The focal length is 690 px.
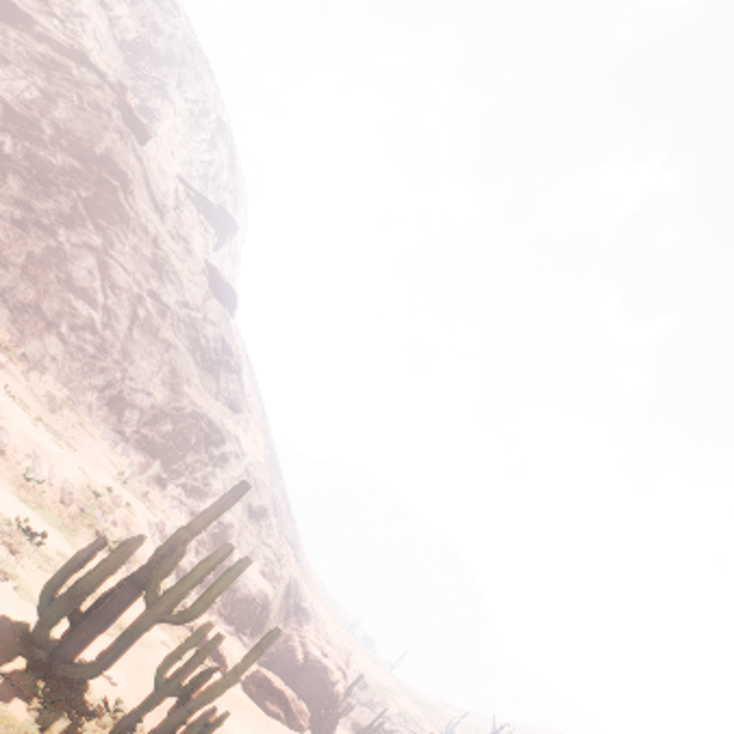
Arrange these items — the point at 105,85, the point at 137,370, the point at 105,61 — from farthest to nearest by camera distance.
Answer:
the point at 105,61 > the point at 105,85 > the point at 137,370

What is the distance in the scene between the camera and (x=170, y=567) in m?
16.2

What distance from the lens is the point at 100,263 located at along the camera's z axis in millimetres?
49552

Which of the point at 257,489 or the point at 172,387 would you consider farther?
the point at 257,489

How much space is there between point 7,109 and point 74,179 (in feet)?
16.4

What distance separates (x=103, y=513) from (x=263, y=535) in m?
24.8

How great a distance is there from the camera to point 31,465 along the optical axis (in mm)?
28053

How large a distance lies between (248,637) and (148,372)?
18.6 m

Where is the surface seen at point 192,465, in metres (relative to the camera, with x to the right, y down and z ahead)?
(-10.93, 6.81, 47.40)

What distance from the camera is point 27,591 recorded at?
61.1 ft

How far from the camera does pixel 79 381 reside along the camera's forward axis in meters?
43.9

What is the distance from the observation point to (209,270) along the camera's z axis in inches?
2605

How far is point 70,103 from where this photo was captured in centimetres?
5673

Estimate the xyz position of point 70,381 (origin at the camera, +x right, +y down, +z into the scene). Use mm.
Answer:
(-16207, 1285, 43202)

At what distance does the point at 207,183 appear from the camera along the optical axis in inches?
3356

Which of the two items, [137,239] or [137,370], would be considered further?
[137,239]

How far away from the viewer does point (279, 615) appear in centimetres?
5376

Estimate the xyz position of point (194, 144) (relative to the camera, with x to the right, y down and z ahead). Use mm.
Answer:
(-17346, -22841, 83264)

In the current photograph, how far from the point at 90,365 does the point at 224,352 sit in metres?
16.6

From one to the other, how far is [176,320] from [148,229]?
24.8ft

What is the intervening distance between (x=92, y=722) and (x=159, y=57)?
247 feet

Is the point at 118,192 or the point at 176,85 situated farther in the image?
the point at 176,85

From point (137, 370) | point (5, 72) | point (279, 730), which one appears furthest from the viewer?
point (5, 72)
